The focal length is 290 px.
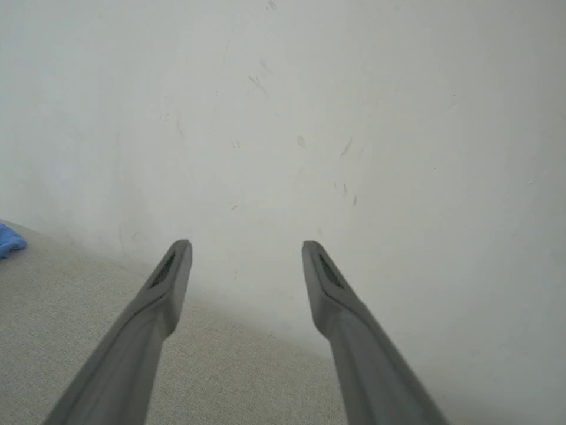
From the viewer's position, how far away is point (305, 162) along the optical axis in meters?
0.431

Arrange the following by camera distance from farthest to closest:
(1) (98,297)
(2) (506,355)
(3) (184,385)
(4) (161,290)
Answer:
(2) (506,355), (1) (98,297), (3) (184,385), (4) (161,290)

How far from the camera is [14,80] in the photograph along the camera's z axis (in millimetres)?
518

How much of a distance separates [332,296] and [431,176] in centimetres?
36.7

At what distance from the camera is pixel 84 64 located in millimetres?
470

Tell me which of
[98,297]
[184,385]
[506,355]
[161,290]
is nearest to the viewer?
[161,290]

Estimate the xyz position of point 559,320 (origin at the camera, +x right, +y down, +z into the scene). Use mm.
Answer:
(367, 143, 416)

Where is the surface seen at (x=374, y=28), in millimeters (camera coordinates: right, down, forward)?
(110, -222, 361)

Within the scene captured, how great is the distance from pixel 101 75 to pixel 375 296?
0.588 metres

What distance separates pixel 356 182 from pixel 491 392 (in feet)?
1.275

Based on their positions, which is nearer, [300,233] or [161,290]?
[161,290]

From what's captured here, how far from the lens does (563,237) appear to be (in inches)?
15.15

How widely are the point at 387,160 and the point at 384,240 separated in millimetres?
114

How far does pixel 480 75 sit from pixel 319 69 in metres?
0.183

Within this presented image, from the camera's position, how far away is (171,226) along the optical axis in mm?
530

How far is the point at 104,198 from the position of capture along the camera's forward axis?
21.75 inches

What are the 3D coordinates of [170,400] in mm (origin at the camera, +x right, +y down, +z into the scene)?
(-109, 183, 270)

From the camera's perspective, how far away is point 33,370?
0.808 feet

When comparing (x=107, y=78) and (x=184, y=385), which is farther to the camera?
(x=107, y=78)

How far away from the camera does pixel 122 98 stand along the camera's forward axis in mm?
473

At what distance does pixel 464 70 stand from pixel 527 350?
393mm

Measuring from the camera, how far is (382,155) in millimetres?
404

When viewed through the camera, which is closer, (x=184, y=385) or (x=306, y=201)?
(x=184, y=385)
